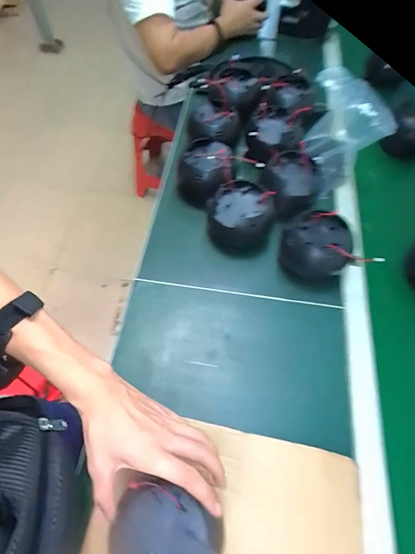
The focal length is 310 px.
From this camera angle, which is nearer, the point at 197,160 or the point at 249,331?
the point at 249,331

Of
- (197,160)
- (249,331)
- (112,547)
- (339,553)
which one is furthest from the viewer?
(197,160)

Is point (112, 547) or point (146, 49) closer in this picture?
point (112, 547)

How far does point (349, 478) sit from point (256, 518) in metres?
0.136

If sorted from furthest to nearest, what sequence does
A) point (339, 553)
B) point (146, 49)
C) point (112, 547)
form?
point (146, 49)
point (339, 553)
point (112, 547)

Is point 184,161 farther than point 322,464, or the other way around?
point 184,161

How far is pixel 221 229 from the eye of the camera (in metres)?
0.598

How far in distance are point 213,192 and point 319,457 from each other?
1.607ft

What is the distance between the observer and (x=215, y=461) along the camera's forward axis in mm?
332

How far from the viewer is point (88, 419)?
1.006ft

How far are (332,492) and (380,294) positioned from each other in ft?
1.200

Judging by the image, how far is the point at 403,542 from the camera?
2.158 feet

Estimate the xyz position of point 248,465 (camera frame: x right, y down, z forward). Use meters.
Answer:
(0.058, 0.269, 0.446)

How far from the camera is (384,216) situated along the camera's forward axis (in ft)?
2.161

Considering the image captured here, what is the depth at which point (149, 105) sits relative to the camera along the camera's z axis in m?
1.216

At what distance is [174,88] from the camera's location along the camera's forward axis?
3.436ft

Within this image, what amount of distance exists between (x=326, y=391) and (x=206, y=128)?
1.971ft

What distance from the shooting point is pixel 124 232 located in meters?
2.072

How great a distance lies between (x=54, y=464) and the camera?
336 millimetres

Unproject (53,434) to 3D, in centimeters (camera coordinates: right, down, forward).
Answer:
(-17.1, 17.4, 34.7)

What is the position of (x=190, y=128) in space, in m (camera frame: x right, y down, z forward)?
(-0.042, -0.363, 0.765)

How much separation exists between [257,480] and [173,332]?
0.258 m

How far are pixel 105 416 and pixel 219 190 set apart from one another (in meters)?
0.460
